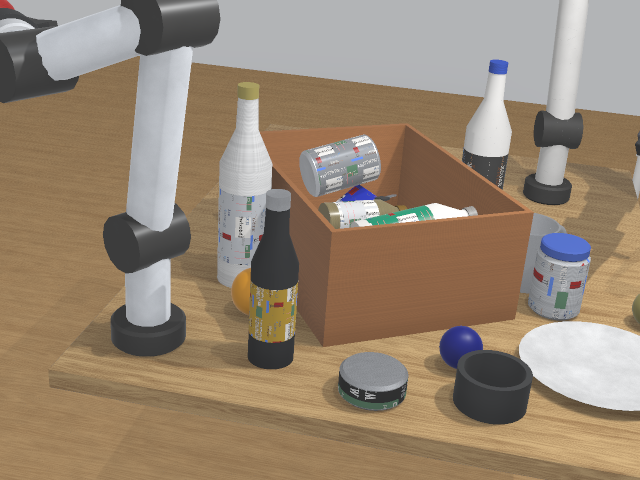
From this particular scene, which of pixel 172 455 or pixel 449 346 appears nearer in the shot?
pixel 449 346

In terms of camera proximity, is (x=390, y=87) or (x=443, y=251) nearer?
(x=443, y=251)

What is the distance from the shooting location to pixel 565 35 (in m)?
1.67

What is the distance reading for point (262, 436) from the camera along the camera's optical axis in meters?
2.51

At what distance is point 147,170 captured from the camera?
3.538 feet

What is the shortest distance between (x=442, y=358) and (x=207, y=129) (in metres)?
3.82

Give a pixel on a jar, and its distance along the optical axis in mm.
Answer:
(559,276), 1305 mm

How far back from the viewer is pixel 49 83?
1018 millimetres

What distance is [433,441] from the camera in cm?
106.4

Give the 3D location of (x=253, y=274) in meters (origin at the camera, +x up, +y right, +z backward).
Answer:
(-0.043, -0.082, -1.131)

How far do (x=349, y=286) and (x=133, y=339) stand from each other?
0.29m

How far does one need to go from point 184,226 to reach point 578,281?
1.864 ft

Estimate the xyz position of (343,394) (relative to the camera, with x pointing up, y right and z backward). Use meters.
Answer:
(-0.188, 0.029, -1.115)

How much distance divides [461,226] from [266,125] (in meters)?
3.85

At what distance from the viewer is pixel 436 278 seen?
4.101 ft

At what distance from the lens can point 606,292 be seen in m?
1.43

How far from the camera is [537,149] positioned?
4.92 meters

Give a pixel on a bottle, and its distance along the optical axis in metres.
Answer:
[273, 288], 1.123 metres

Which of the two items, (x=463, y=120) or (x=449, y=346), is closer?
(x=449, y=346)
